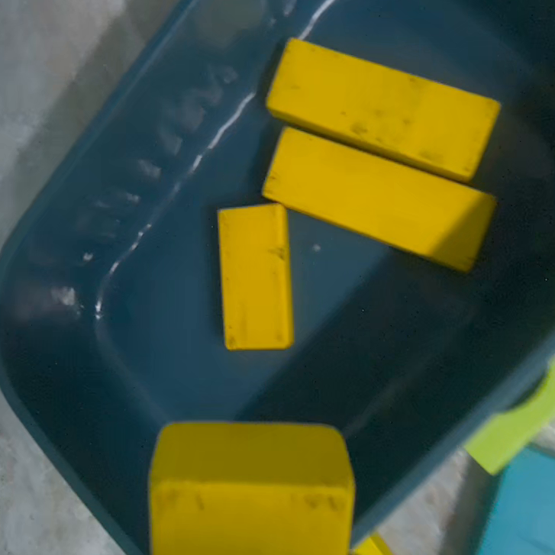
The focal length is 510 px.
- Report the longest visible dimension of the paler yellow block located at 403,116.
- about 9 centimetres
- How wide should I open the fingers to get around the yellow bar located at 250,227?
- about 3 centimetres
